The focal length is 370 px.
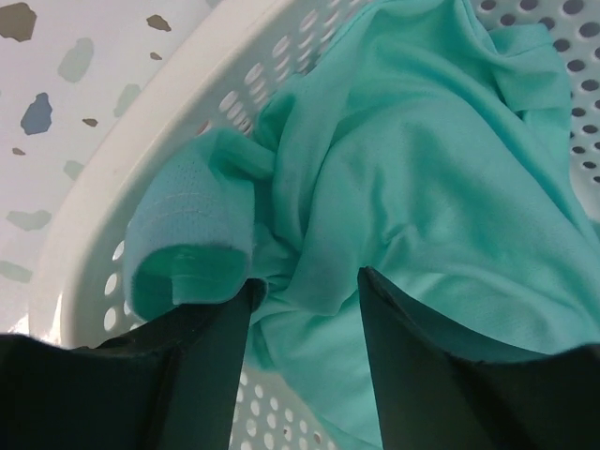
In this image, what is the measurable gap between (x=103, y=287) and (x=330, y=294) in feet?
0.290

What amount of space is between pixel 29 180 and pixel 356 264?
6.17 inches

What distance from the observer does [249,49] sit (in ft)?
0.325

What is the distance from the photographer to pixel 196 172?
0.104 metres

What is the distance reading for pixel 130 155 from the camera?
3.83 inches

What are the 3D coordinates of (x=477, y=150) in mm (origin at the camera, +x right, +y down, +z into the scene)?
(74, -35, 160)

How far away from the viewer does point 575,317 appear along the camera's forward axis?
0.533 feet

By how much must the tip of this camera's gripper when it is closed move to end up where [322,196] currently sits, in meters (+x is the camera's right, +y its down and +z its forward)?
(0.008, -0.033, 0.008)

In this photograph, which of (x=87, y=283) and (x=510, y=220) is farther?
(x=510, y=220)

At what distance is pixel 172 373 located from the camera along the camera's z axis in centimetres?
6.3

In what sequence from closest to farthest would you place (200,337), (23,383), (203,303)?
(23,383)
(200,337)
(203,303)

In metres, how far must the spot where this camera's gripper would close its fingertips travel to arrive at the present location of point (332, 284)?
0.017

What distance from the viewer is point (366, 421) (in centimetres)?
18.6

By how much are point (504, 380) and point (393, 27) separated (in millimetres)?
159

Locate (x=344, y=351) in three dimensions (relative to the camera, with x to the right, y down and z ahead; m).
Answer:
(0.018, 0.058, 0.179)

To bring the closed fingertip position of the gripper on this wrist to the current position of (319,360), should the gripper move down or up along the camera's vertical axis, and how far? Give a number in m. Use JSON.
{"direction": "down", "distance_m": 0.045}

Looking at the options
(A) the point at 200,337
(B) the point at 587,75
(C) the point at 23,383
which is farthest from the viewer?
(B) the point at 587,75

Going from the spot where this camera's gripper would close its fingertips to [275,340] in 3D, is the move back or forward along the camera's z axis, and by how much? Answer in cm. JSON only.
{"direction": "forward", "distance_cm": 2.8}

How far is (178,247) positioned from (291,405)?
13.4 cm

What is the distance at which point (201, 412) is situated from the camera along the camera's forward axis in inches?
3.14

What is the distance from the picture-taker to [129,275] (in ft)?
0.314

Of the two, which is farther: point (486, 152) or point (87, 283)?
point (486, 152)

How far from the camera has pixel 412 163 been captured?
0.532 feet

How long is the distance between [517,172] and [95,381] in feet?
0.571

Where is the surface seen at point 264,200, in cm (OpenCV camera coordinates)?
(-1.9, -1.4, 16.3)

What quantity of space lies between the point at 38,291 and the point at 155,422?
0.203ft

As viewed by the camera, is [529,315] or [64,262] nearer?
[64,262]
